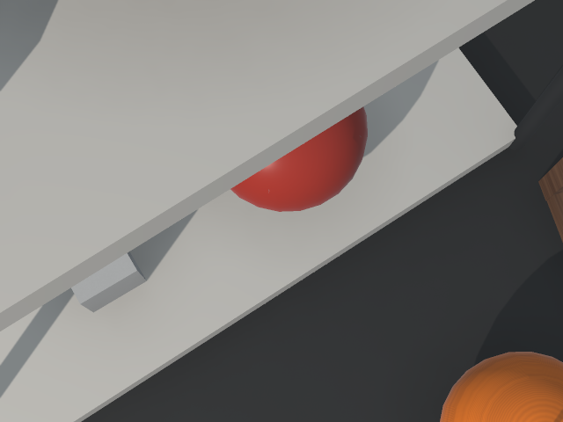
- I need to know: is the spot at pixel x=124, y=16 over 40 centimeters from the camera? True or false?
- False
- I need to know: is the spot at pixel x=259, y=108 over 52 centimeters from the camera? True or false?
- False
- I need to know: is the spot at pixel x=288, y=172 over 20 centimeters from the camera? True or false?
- True
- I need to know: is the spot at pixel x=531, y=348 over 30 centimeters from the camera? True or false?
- True
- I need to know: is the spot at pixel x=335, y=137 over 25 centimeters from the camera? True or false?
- True
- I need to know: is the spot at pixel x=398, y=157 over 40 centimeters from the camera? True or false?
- True
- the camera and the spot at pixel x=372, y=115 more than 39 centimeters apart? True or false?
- True
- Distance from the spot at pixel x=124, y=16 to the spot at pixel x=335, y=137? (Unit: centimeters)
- Around 19.7 centimeters
